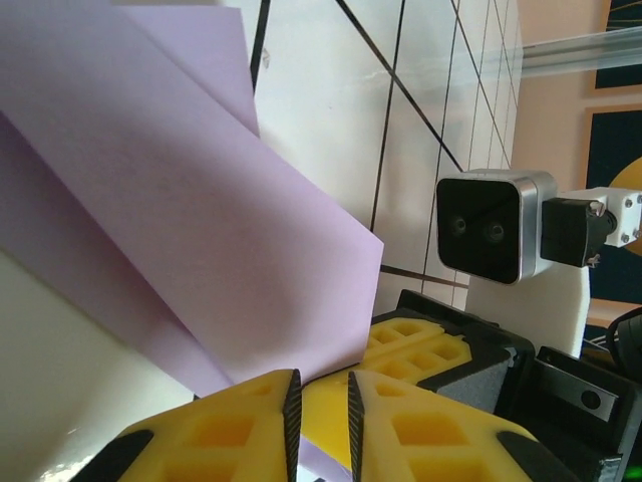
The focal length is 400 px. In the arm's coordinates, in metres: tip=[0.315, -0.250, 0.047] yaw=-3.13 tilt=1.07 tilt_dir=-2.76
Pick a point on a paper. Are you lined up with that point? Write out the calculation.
Paper: pixel (259, 263)
Spot straight below the gripper: (224, 358)
Error right in the image: about 0.006 m
Error up in the image: about 0.027 m
Image right, in the arm's axes = (cos(yaw), sin(yaw)) = (cos(-3.13), sin(-3.13)) = (-1.000, -0.012)
Image up, in the arm's axes = (-sin(yaw), cos(yaw)) = (0.012, -1.000)
Move = error right * image right + error up * image up = 0.006 * (-1.000, -0.012) + 0.027 * (0.012, -1.000) = (-0.006, -0.027) m
Goal = tip + move = (0.315, -0.250) + (-0.006, -0.027) = (0.309, -0.277) m
Distance to move = sqrt((-0.006)^2 + (-0.027)^2) = 0.028 m
Lined up (within 0.02 m)? 0.028 >= 0.02, so no
